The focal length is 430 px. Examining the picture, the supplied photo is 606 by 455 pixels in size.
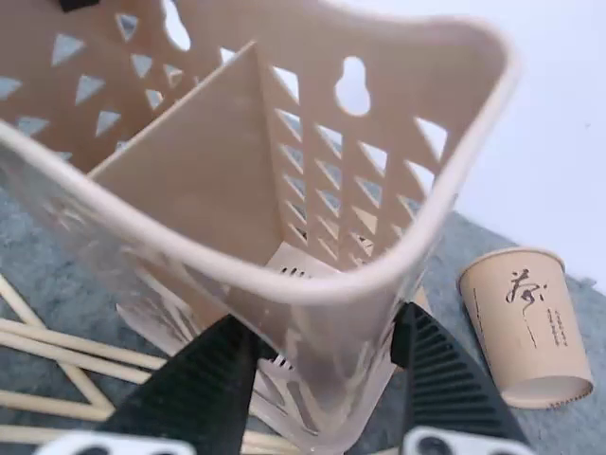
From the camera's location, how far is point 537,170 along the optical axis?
15.86 inches

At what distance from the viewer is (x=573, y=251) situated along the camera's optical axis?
431mm

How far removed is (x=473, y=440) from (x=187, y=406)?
0.179 ft

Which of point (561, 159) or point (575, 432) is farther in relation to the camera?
point (561, 159)

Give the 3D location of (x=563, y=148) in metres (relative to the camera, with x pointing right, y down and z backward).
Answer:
(0.223, -0.070, -0.379)

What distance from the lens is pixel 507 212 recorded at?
0.44m

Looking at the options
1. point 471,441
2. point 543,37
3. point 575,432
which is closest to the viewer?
point 471,441

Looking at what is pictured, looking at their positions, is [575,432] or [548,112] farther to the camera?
[548,112]

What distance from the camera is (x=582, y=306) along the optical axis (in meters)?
0.37

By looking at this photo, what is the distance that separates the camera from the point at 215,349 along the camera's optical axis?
100 millimetres

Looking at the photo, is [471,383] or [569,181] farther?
[569,181]

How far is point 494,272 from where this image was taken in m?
0.31

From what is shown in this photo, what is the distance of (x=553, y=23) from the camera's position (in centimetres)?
32.7

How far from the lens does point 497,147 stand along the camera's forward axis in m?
0.41

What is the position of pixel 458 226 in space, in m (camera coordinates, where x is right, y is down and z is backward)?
(0.131, -0.002, -0.382)

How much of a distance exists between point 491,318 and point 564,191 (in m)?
0.18

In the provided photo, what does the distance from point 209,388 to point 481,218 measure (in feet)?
1.36

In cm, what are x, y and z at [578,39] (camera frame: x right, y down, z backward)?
(20.3, -14.4, -32.6)

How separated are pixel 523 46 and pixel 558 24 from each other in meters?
0.03

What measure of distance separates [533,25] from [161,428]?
1.239 ft

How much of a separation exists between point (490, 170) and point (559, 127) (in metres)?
0.07

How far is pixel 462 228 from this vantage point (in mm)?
382

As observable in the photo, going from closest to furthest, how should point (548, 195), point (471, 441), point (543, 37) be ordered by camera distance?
point (471, 441) → point (543, 37) → point (548, 195)
